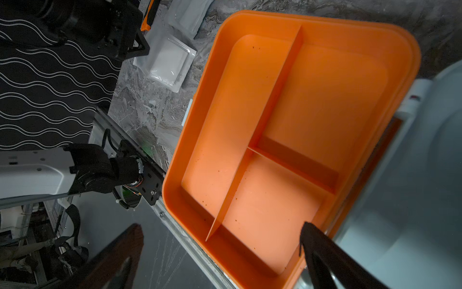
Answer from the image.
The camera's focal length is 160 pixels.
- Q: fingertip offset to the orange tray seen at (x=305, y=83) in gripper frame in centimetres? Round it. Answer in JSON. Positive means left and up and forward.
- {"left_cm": -7, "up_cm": 7, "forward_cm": 9}
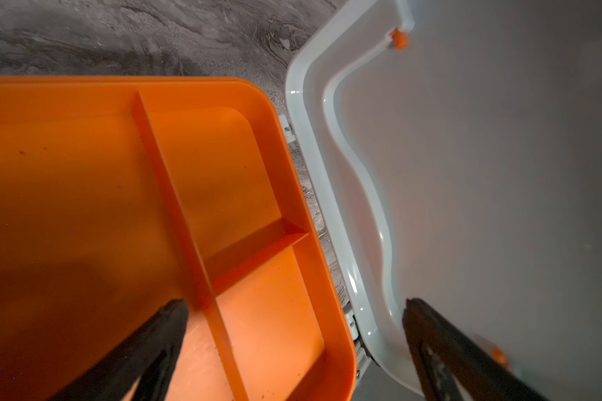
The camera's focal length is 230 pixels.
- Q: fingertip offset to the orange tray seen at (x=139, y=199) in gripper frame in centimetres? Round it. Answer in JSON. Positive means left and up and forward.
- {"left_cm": 9, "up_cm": 2, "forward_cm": 4}
